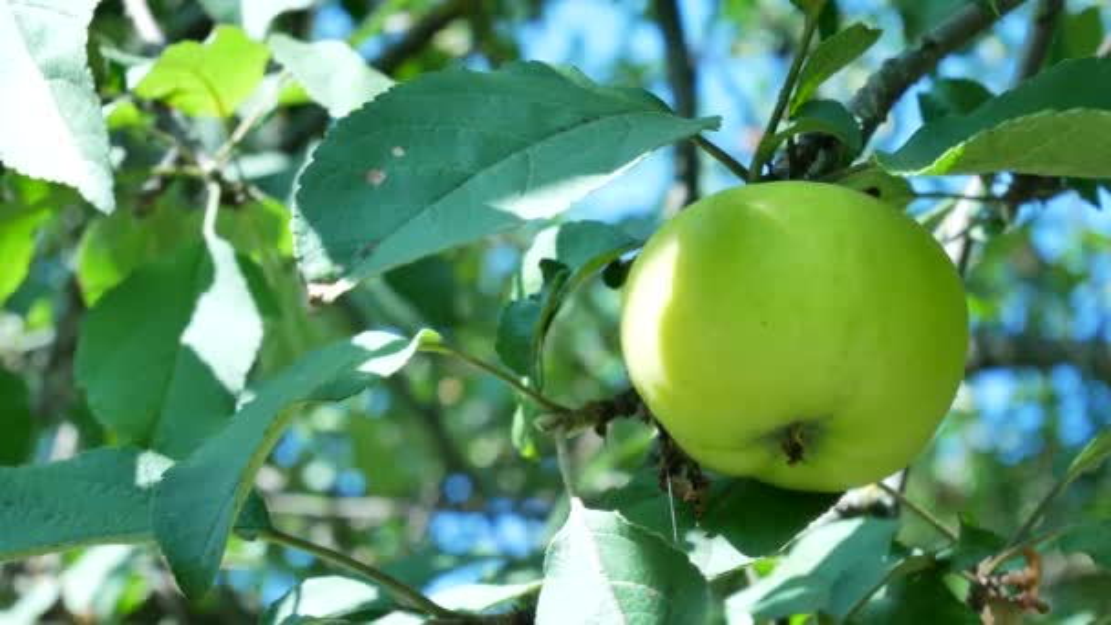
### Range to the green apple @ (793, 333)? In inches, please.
16.2 inches

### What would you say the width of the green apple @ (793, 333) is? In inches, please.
2.6 inches

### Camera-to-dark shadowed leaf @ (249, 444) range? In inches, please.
16.8 inches

